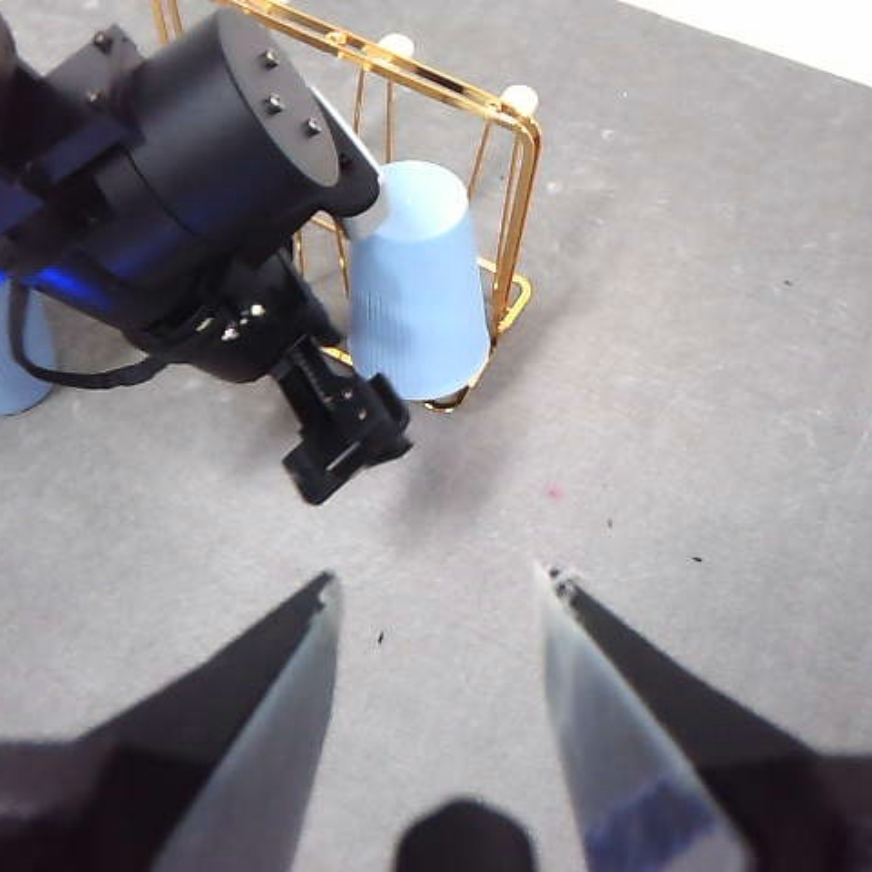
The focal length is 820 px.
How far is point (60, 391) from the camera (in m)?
0.47
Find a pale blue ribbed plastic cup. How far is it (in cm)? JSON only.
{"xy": [416, 295], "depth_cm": 39.3}
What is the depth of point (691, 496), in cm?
48.6
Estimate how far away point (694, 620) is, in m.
0.45
